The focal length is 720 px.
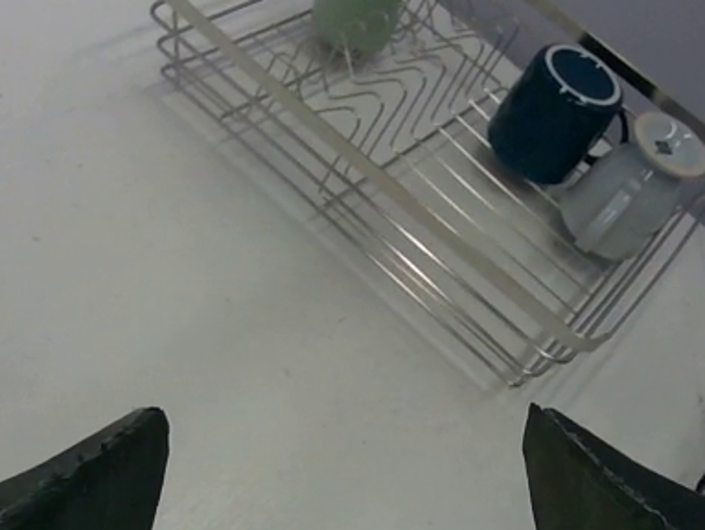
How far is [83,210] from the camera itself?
50.3 cm

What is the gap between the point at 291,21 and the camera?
70.1cm

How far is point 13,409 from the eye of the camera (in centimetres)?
40.7

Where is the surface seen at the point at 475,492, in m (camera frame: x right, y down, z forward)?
(0.082, 0.152, 0.464)

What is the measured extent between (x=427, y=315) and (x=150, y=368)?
8.15 inches

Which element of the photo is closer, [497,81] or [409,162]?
[409,162]

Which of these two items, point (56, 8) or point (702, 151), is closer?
point (702, 151)

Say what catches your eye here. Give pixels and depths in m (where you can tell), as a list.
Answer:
- grey cup [624, 194]: 0.574 m
- dark blue cup [560, 111]: 0.586 m
- rack [385, 194]
- pale green cup [363, 0]: 0.628 m

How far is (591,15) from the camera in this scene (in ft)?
2.495

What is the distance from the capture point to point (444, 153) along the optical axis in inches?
25.85

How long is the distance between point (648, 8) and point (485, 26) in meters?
0.177

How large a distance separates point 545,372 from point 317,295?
187 mm

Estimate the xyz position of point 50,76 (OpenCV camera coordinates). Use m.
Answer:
(-0.229, -0.142, 0.568)

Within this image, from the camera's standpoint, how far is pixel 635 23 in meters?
0.736

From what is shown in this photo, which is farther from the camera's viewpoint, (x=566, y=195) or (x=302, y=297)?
(x=566, y=195)

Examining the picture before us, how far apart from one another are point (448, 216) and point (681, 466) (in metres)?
0.273

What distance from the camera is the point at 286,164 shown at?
58.8 cm

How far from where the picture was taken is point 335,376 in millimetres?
484
